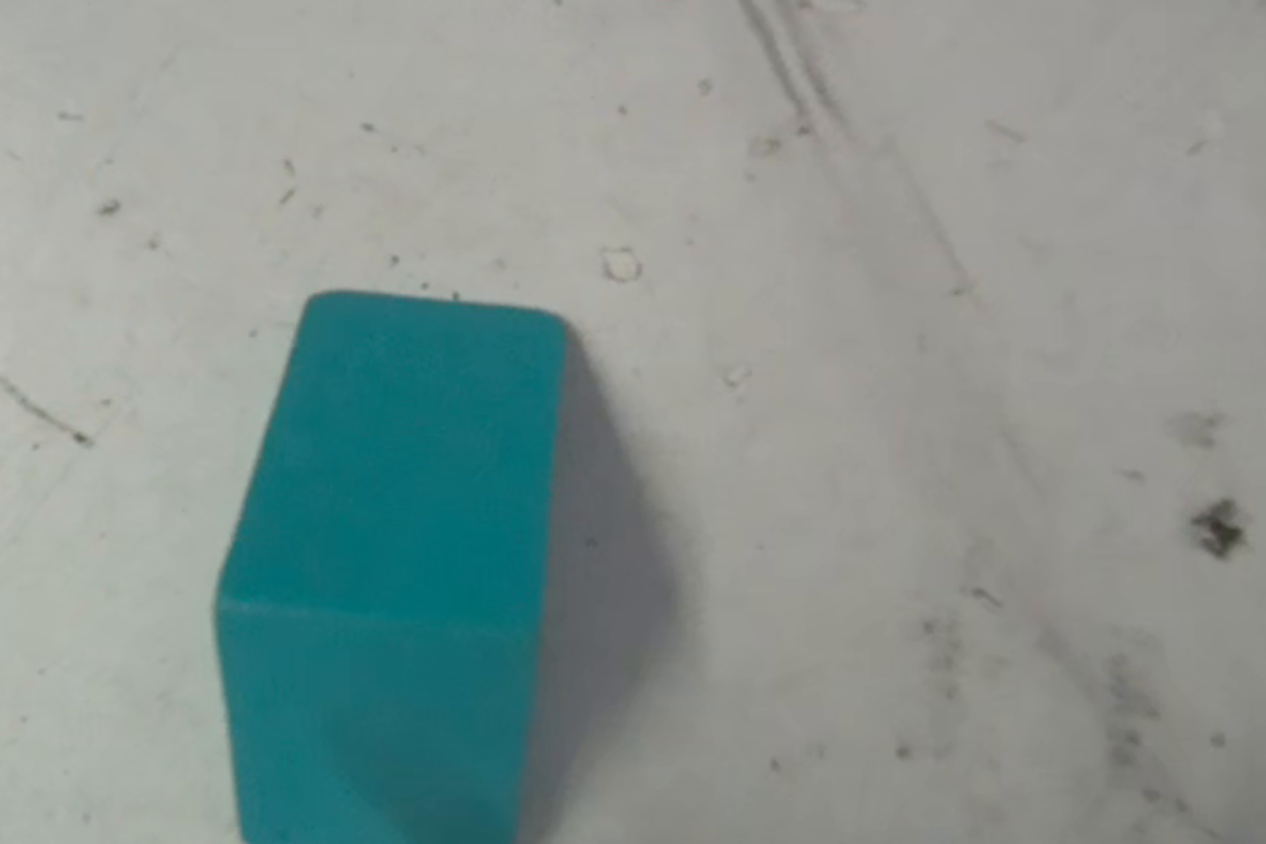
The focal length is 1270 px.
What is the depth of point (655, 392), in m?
0.144
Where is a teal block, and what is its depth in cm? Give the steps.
Pixel: (389, 539)
Edges: (224, 564), (543, 595)
Span in pixels = sqrt((543 - 224)**2 + (595 - 564)**2) = 321 px
Real span ~ 2.9 cm
Depth = focal length * real span / span in pixels = 1270 * 2.9 / 321 = 11.5 cm
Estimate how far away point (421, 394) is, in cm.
13.4
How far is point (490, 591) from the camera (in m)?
0.117
